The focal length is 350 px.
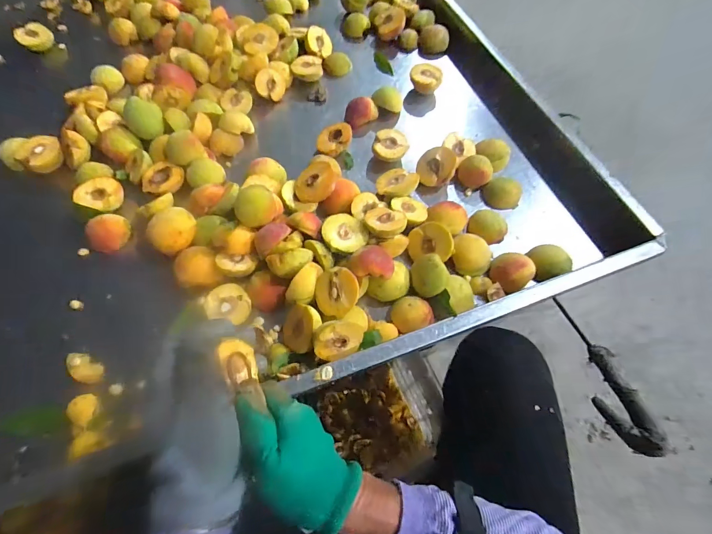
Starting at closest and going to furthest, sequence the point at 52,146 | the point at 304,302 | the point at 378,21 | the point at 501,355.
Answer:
the point at 304,302, the point at 501,355, the point at 52,146, the point at 378,21

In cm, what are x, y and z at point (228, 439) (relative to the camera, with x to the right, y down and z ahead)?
(-9.5, 12.8, 25.9)

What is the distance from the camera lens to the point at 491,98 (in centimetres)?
74.6

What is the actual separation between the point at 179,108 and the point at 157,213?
0.221 meters

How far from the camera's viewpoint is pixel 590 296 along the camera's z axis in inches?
39.62

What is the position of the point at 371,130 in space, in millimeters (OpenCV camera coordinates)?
(29, -261, 669)

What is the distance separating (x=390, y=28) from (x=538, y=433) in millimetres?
799

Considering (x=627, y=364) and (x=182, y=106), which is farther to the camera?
(x=627, y=364)

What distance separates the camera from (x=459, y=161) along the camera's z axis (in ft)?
1.940

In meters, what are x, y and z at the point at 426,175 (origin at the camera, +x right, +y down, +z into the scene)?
(0.118, -0.153, 0.585)

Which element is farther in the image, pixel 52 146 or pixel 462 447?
pixel 52 146

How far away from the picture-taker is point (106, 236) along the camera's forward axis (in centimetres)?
52.1

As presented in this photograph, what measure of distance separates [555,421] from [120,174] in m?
0.750

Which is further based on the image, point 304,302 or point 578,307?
point 578,307

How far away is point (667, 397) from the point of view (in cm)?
89.1

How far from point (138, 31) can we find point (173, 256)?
60.3cm

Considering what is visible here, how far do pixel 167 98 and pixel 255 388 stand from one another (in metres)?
0.551

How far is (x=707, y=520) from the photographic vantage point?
2.423 ft

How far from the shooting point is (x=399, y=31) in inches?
29.31

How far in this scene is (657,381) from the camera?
2.990ft

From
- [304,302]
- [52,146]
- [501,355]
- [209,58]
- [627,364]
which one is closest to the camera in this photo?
[304,302]

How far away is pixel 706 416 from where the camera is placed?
0.877 metres

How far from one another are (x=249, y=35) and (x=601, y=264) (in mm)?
757
